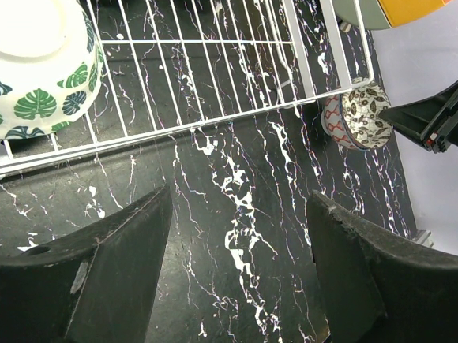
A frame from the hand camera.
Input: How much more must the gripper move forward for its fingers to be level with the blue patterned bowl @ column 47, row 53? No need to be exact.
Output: 7 cm
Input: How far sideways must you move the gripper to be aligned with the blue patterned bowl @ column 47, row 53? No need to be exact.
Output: 11 cm to the left
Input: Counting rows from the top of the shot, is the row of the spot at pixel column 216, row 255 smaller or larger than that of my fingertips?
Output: larger
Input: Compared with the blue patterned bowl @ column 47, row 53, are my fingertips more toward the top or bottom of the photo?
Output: bottom
